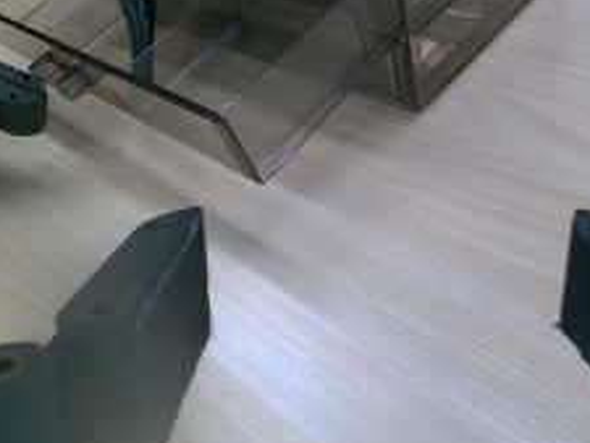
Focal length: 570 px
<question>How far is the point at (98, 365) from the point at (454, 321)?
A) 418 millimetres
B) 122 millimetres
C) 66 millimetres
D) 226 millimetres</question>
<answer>B) 122 millimetres</answer>
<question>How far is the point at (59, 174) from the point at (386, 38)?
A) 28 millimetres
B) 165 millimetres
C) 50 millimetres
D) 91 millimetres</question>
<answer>B) 165 millimetres</answer>
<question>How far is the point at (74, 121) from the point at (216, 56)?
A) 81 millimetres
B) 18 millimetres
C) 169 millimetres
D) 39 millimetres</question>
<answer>A) 81 millimetres</answer>
